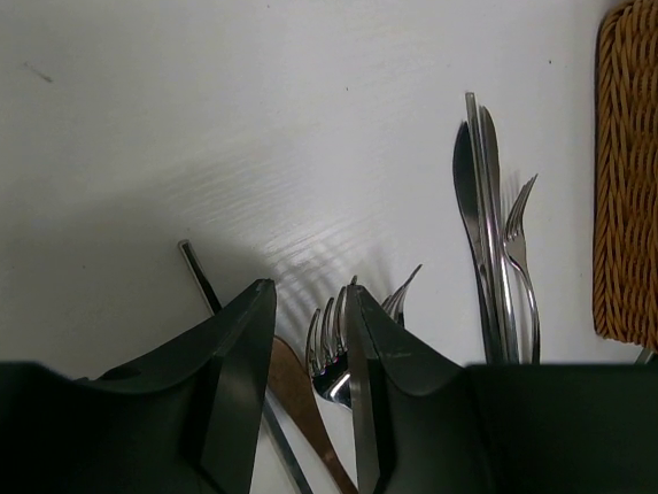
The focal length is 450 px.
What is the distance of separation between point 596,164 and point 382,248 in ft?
0.802

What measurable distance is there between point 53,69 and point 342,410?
15.6 cm

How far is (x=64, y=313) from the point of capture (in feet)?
0.371

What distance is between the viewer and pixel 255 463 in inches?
6.35

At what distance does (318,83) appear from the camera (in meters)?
0.155

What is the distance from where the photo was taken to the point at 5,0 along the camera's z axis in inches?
3.77

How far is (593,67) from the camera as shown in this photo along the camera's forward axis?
310 millimetres

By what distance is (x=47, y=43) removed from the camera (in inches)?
4.01

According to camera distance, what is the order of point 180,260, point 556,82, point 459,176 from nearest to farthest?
point 180,260, point 459,176, point 556,82

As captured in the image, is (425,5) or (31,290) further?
(425,5)

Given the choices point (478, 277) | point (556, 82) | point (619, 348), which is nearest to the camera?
point (478, 277)

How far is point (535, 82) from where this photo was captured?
259 millimetres

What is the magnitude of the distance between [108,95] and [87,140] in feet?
0.041

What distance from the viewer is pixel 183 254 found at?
132 mm

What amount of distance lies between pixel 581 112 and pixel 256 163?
0.872 feet

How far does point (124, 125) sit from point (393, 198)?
0.361ft

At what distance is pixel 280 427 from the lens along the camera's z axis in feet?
0.546

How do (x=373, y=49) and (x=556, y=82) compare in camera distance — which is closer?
(x=373, y=49)

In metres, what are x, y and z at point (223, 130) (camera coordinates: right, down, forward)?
(-0.032, -0.035, 0.134)

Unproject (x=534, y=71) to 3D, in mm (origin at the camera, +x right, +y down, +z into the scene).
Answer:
(118, -100, 256)

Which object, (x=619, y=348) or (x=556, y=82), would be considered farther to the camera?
(x=619, y=348)

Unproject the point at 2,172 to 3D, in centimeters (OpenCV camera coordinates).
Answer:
(-7.4, -1.7, 10.0)
